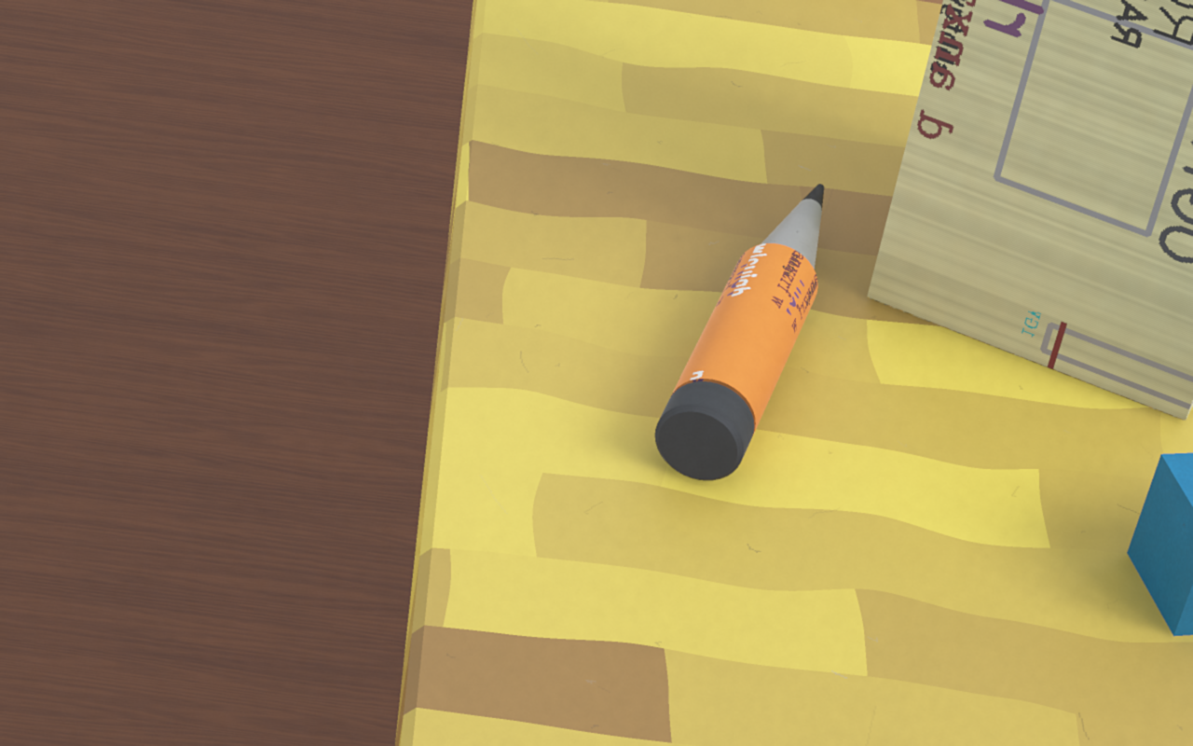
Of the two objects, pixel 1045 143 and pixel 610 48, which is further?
pixel 610 48

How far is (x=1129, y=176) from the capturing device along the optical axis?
574mm

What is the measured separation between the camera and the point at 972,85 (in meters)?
0.58

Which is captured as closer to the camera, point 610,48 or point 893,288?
point 893,288

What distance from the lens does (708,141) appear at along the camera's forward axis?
65.5cm

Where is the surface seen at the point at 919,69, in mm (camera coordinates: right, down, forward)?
(77, -72, 695)

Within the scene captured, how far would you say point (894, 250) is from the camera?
606mm

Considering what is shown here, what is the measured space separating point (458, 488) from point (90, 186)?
1647 millimetres

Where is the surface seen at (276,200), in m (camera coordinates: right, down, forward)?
(-0.239, -0.129, 2.171)

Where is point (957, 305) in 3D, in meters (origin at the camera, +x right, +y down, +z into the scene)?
(0.075, -0.014, 0.606)

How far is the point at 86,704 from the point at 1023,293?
47.78 inches

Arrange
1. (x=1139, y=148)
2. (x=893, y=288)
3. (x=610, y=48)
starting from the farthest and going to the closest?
(x=610, y=48), (x=893, y=288), (x=1139, y=148)

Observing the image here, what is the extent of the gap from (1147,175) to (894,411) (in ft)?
0.23

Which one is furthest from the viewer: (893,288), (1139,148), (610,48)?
(610,48)

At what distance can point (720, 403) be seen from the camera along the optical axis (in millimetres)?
550

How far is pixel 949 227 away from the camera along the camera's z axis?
59.7cm

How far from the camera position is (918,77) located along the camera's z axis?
69.2 centimetres

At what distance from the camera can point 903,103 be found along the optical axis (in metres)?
0.68

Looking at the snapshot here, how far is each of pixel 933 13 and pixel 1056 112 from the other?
15.0 cm

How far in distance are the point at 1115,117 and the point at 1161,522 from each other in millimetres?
81

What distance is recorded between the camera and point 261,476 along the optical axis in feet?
6.29

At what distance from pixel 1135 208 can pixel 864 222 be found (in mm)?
79
